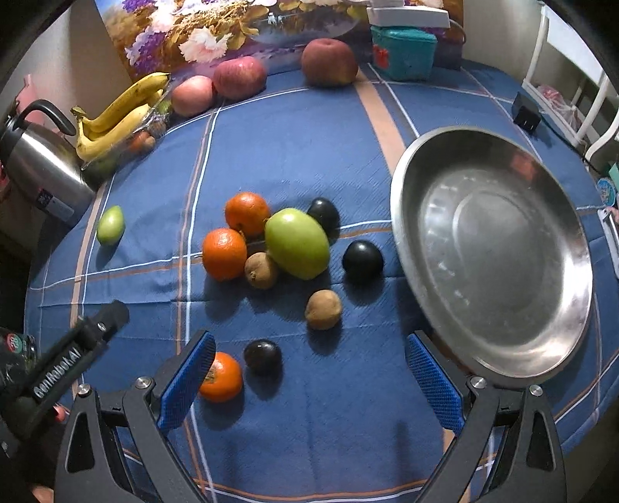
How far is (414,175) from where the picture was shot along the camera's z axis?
169 mm

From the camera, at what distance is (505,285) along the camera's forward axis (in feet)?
0.488

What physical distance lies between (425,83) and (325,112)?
0.582 feet

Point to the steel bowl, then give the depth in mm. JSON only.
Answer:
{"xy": [499, 248], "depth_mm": 160}

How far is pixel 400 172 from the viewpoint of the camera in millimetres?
158

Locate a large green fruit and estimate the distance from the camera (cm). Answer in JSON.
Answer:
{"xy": [296, 243], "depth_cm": 15.0}

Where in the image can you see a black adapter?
(525, 113)

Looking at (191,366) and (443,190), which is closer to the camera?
(191,366)

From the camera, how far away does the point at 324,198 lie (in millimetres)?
178

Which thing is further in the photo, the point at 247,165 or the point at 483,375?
the point at 247,165

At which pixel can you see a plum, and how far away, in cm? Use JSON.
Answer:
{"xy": [263, 355], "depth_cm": 14.5}

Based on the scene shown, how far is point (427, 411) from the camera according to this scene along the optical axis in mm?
130

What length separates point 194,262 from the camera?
197 mm

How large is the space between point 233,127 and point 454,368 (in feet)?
1.037

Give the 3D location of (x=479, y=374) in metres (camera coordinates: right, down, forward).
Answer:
(0.104, 0.066, 0.105)

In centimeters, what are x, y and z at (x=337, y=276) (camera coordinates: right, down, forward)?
(2.1, 0.8, 17.4)

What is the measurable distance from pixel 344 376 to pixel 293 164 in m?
0.188

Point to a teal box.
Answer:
(402, 52)

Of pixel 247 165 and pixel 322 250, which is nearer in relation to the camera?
pixel 322 250

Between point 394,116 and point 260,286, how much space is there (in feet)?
0.767

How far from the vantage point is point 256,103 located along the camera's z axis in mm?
263

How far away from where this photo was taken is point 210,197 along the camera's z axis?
0.218m
